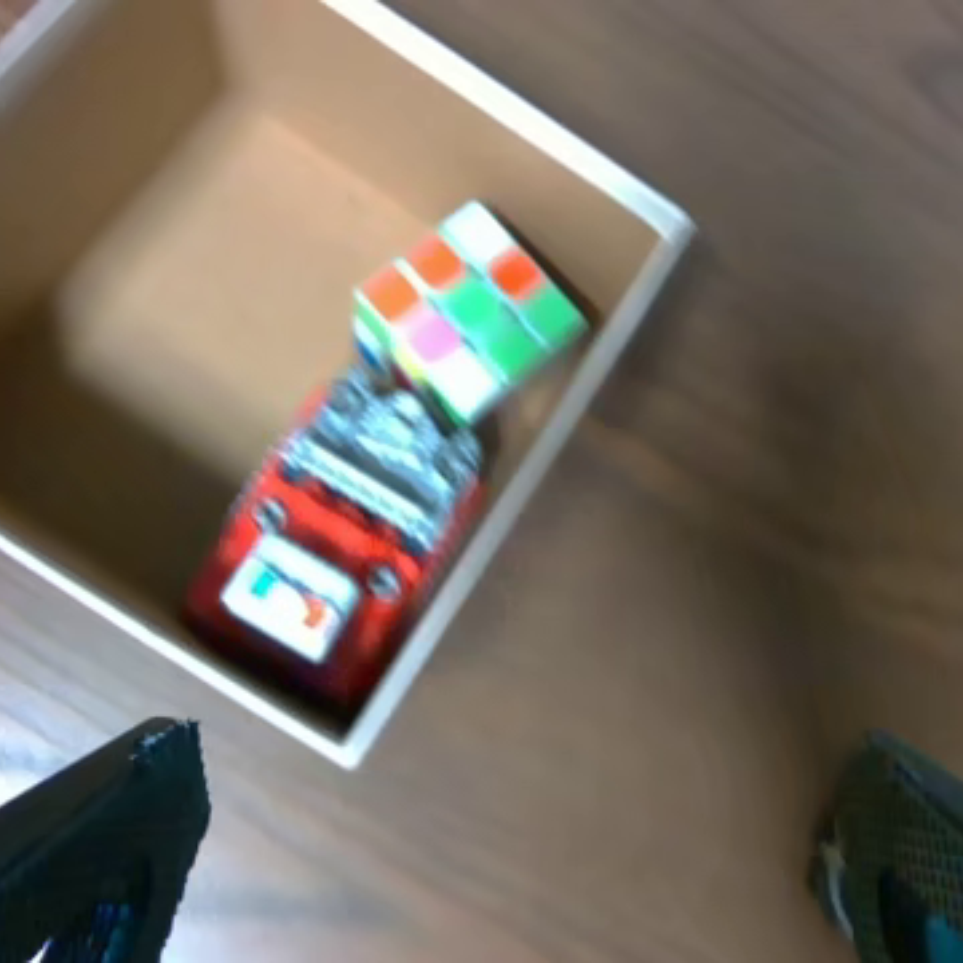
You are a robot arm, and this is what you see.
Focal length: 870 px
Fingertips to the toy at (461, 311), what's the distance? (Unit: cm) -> 21.5 centimeters.
